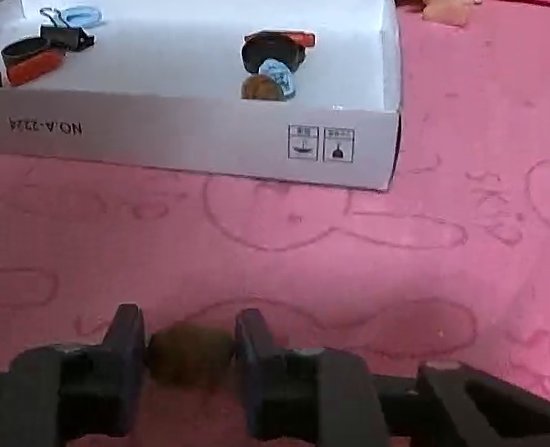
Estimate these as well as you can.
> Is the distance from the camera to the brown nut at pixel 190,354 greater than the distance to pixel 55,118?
no
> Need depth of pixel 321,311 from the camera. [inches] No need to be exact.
I'd say 8 inches.
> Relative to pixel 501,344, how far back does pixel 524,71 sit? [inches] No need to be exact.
by 8 inches
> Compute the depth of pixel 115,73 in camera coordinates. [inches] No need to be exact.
Approximately 14 inches.
